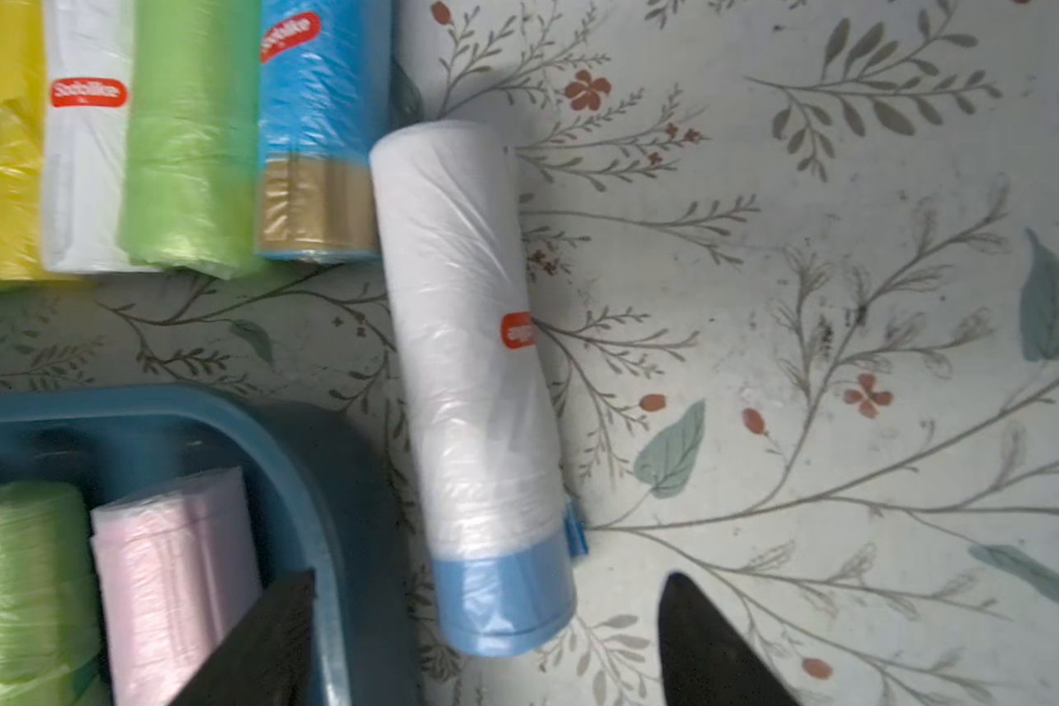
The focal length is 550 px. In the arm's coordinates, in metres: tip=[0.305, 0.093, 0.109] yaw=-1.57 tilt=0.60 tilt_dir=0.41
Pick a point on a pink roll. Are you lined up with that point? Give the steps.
Pink roll: at (171, 541)
Spot straight below the gripper: (552, 500)
Error right in the image ≈ -0.124 m
Error up in the image ≈ -0.020 m
Image right, in the arm's axes = (cos(yaw), sin(yaw)) = (cos(-1.57), sin(-1.57)) = (0.001, -1.000)
Image up, in the arm's axes = (-sin(yaw), cos(yaw)) = (1.000, 0.001)
Move = error right × image right + error up × image up = -0.124 × (0.001, -1.000) + (-0.020) × (1.000, 0.001) = (-0.020, 0.124) m
Goal = tip + move = (0.305, 0.093) + (-0.020, 0.124) = (0.285, 0.217) m
Length of the move = √((-0.020)² + 0.124²) = 0.126 m
Lined up (within 0.02 m)? 0.126 ≥ 0.02, so no
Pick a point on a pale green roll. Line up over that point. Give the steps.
Pale green roll: at (187, 224)
Spot straight below the gripper: (552, 500)
Error right in the image ≈ -0.119 m
Error up in the image ≈ 0.077 m
Image right, in the arm's axes = (cos(yaw), sin(yaw)) = (cos(-1.57), sin(-1.57)) = (0.001, -1.000)
Image up, in the arm's axes = (-sin(yaw), cos(yaw)) = (1.000, 0.001)
Move = error right × image right + error up × image up = -0.119 × (0.001, -1.000) + 0.077 × (1.000, 0.001) = (0.077, 0.119) m
Goal = tip + move = (0.305, 0.093) + (0.077, 0.119) = (0.382, 0.212) m
Length of the move = √(0.077² + 0.119²) = 0.142 m
Lined up before the move (within 0.02 m)? 0.142 ≥ 0.02, so no
